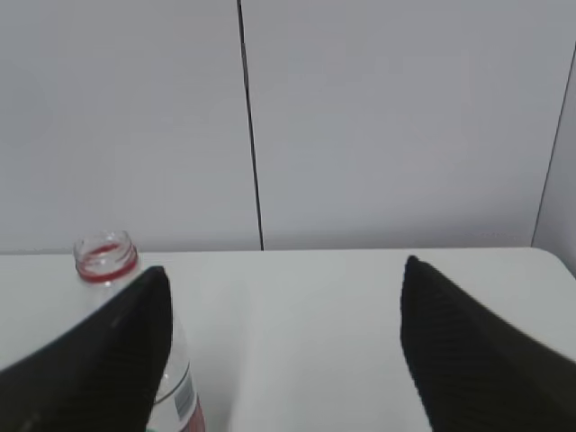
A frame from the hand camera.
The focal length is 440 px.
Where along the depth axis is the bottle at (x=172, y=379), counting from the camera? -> 26.4 cm
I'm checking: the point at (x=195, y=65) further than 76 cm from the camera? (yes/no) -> No
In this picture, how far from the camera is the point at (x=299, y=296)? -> 52.2 cm
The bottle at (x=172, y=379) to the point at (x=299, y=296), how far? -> 27.1 cm
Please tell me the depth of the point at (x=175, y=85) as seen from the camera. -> 52.7 cm
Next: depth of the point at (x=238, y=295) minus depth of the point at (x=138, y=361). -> 43.7 cm
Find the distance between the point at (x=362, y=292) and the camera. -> 52.3 cm
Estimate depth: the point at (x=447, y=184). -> 59.6 cm
